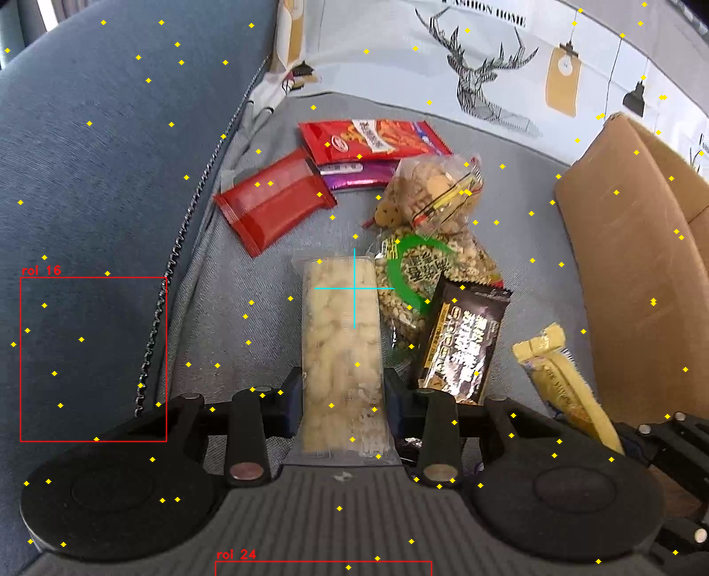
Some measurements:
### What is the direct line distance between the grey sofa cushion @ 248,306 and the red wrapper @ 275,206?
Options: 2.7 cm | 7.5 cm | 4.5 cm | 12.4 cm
7.5 cm

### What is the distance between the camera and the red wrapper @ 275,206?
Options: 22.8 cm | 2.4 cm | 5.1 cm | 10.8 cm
22.8 cm

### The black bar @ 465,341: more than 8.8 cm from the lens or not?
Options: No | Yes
Yes

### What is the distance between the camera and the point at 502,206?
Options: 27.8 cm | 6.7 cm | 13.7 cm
27.8 cm

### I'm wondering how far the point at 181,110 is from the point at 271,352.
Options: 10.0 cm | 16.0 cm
16.0 cm

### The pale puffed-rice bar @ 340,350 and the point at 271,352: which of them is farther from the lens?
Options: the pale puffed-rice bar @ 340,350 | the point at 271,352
the point at 271,352

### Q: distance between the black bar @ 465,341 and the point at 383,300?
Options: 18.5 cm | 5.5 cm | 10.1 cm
5.5 cm

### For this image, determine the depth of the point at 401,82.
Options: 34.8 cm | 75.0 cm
34.8 cm

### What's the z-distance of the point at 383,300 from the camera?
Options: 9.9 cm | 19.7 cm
19.7 cm

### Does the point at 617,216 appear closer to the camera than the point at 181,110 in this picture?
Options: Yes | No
No

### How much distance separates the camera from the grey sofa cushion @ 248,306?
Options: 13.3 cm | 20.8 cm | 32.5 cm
20.8 cm

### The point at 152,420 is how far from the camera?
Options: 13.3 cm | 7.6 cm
7.6 cm

